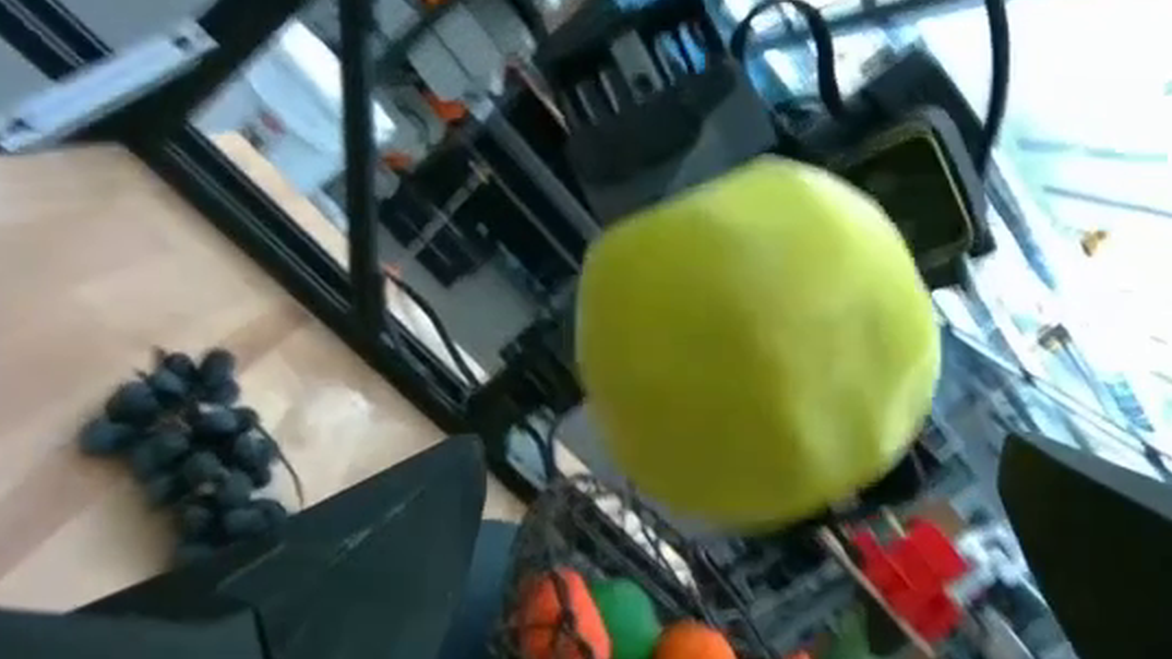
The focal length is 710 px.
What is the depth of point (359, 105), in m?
0.538
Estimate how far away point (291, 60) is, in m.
1.881
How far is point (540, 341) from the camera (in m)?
0.635
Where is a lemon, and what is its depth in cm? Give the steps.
Position in the image: (758, 372)
Edge pixels: (599, 423), (919, 273)
Size in the image = √((919 − 599)² + (423 − 273)²) = 353 px
Real size ≈ 6.6 cm
Depth = focal length × real size / size in the image = 710 × 6.6 / 353 = 13.3 cm
